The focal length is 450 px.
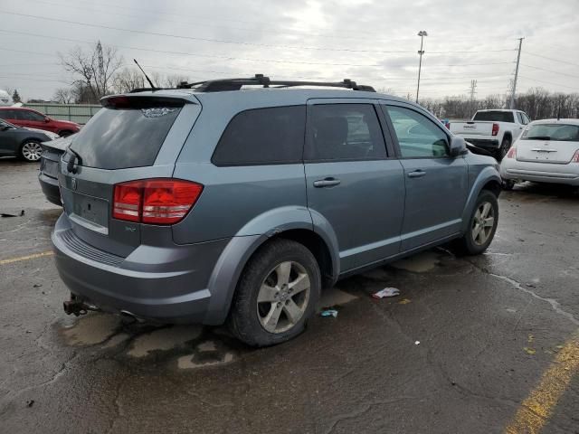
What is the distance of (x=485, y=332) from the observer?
11.3 ft

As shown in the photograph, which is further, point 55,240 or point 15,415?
point 55,240

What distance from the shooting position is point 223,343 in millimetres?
3215

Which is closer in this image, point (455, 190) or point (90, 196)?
point (90, 196)

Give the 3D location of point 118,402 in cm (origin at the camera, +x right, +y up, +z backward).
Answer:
(-97, -105, -257)

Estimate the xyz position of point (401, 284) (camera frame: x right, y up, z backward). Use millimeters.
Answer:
(1083, -653, -4398)

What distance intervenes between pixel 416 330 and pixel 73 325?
2.63 meters

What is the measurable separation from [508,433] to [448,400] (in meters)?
0.35

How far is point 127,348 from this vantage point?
314cm

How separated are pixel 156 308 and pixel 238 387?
26.9 inches

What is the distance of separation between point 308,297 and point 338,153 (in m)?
1.11

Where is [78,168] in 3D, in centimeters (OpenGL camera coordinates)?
(-141, 32, -303)

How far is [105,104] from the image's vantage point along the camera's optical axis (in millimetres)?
3371

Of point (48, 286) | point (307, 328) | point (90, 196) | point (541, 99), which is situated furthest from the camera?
point (541, 99)

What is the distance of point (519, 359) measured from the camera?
3072 millimetres

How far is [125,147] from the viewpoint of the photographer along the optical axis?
111 inches

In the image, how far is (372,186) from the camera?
3598 mm

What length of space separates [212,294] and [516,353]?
84.2 inches

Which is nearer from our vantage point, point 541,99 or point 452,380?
point 452,380

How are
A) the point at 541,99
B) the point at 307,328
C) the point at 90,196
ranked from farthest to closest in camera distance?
the point at 541,99 > the point at 307,328 > the point at 90,196

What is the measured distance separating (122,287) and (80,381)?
688 millimetres

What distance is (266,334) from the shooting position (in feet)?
10.1

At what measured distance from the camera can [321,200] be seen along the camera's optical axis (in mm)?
3242
